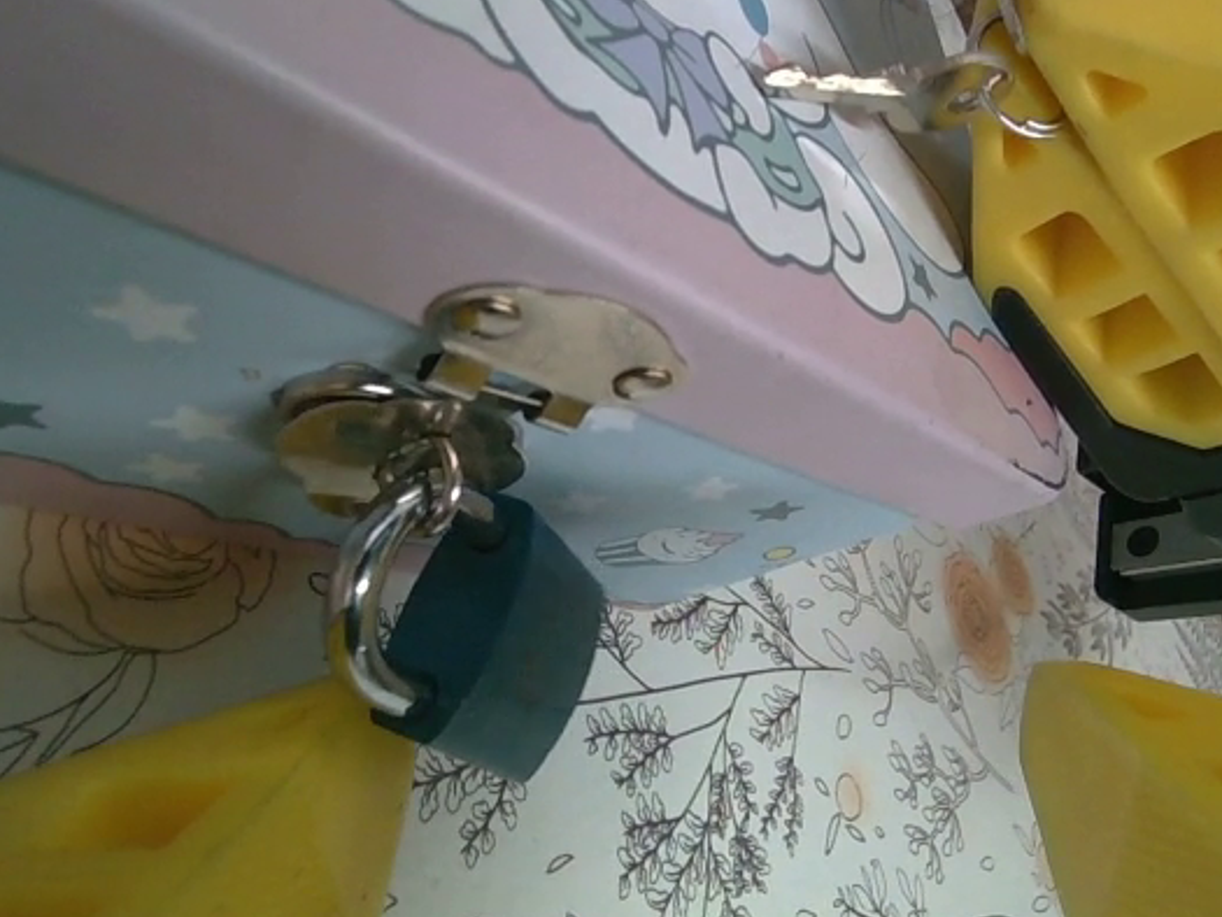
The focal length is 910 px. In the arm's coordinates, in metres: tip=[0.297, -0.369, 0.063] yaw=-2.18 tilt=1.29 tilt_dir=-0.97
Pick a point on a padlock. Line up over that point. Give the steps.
Padlock: at (489, 629)
Spot straight below the gripper: (449, 782)
Error right in the image ≈ -0.026 m (as if seen from straight overhead; perspective puts the point's pixel right of the landing spot)
Error up in the image ≈ 0.001 m
Image right, in the arm's axes = (cos(yaw), sin(yaw)) = (cos(-2.18), sin(-2.18)) = (-0.572, -0.820)
Image up, in the arm's axes = (-sin(yaw), cos(yaw)) = (0.820, -0.572)
Move = error right · image right + error up · image up = -0.026 · (-0.572, -0.820) + 0.001 · (0.820, -0.572) = (0.016, 0.021) m
Goal = tip + move = (0.297, -0.369) + (0.016, 0.021) = (0.313, -0.348) m
Distance to move = √(0.016² + 0.021²) = 0.026 m
Already lined up (within 0.02 m)? 0.026 ≥ 0.02, so no
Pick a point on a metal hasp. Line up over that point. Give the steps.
Metal hasp: at (545, 345)
Spot straight below the gripper: (449, 782)
Error right in the image ≈ -0.042 m (as if seen from straight overhead; perspective puts the point's pixel right of the landing spot)
Error up in the image ≈ 0.012 m
Image right, in the arm's axes = (cos(yaw), sin(yaw)) = (cos(-2.18), sin(-2.18)) = (-0.572, -0.820)
Image up, in the arm's axes = (-sin(yaw), cos(yaw)) = (0.820, -0.572)
Move = error right · image right + error up · image up = -0.042 · (-0.572, -0.820) + 0.012 · (0.820, -0.572) = (0.034, 0.028) m
Goal = tip + move = (0.297, -0.369) + (0.034, 0.028) = (0.331, -0.341) m
Distance to move = √(0.034² + 0.028²) = 0.044 m
Already lined up (within 0.02 m)? 0.044 ≥ 0.02, so no
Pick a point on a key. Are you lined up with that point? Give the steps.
Key: at (869, 89)
Spot straight below the gripper: (449, 782)
Error right in the image ≈ -0.016 m (as if seen from straight overhead; perspective puts the point's pixel right of the landing spot)
Error up in the image ≈ 0.057 m
Image right, in the arm's axes = (cos(yaw), sin(yaw)) = (cos(-2.18), sin(-2.18)) = (-0.572, -0.820)
Image up, in the arm's axes = (-sin(yaw), cos(yaw)) = (0.820, -0.572)
Move = error right · image right + error up · image up = -0.016 · (-0.572, -0.820) + 0.057 · (0.820, -0.572) = (0.056, -0.019) m
Goal = tip + move = (0.297, -0.369) + (0.056, -0.019) = (0.353, -0.388) m
Distance to move = √(0.056² + (-0.019)²) = 0.059 m
Lined up (within 0.02 m)? 0.059 ≥ 0.02, so no
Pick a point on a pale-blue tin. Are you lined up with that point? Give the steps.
Pale-blue tin: at (299, 94)
Spot straight below the gripper: (449, 782)
Error right in the image ≈ -0.066 m
Error up in the image ≈ 0.007 m
Image right, in the arm's axes = (cos(yaw), sin(yaw)) = (cos(-2.18), sin(-2.18)) = (-0.572, -0.820)
Image up, in the arm's axes = (-sin(yaw), cos(yaw)) = (0.820, -0.572)
Move = error right · image right + error up · image up = -0.066 · (-0.572, -0.820) + 0.007 · (0.820, -0.572) = (0.043, 0.050) m
Goal = tip + move = (0.297, -0.369) + (0.043, 0.050) = (0.340, -0.319) m
Distance to move = √(0.043² + 0.050²) = 0.066 m
Lined up (within 0.02 m)? 0.066 ≥ 0.02, so no
